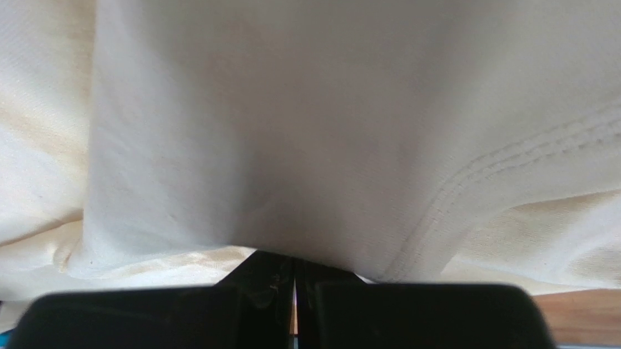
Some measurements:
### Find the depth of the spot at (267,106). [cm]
Roughly 9.2 cm.

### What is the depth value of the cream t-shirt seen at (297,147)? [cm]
Roughly 9.8 cm.

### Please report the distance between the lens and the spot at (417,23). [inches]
Roughly 2.9 in.

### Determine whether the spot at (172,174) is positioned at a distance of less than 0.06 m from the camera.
No.

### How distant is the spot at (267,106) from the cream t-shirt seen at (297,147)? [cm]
Roughly 1.4 cm.

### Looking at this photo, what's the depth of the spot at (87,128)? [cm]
Roughly 10.4 cm.

